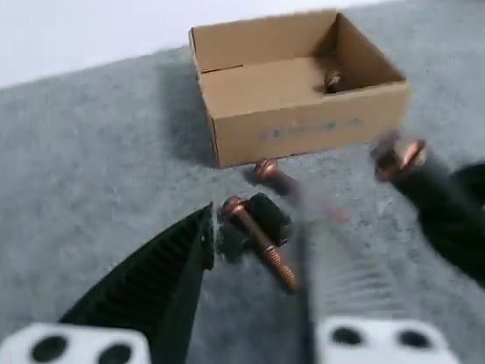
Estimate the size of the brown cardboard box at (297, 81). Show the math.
Physical size ~ 16.6 cm
Endpoints: (204, 98), (391, 65)
Size in the image = sqrt((391 - 204)**2 + (98 - 65)**2) = 190 px
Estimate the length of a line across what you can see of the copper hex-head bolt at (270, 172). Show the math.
Physical size ~ 3.1 cm
Endpoints: (259, 161), (290, 193)
Size in the image = sqrt((290 - 259)**2 + (193 - 161)**2) = 45 px
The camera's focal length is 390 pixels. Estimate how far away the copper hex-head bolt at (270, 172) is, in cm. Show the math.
Depth = focal length * physical size / size in the image = 390 * 3.1 / 45 = 26.9 cm
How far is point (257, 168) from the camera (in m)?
0.28
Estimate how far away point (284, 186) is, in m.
0.28
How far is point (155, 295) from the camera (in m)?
0.09
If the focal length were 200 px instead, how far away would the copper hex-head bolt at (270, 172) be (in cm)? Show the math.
Depth = focal length * physical size / size in the image = 200 * 3.1 / 45 = 13.8 cm
